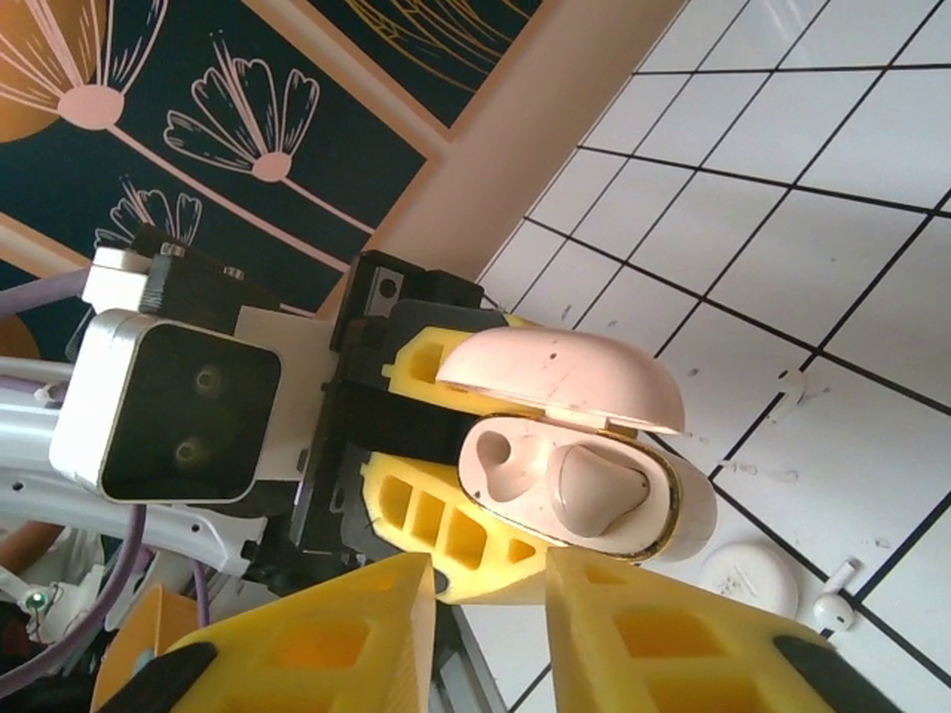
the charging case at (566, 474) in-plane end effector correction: Right 1.5 centimeters; up 0.4 centimeters
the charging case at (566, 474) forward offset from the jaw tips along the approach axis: 2.2 centimeters
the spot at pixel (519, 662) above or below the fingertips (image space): Below
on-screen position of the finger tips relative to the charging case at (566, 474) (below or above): Below
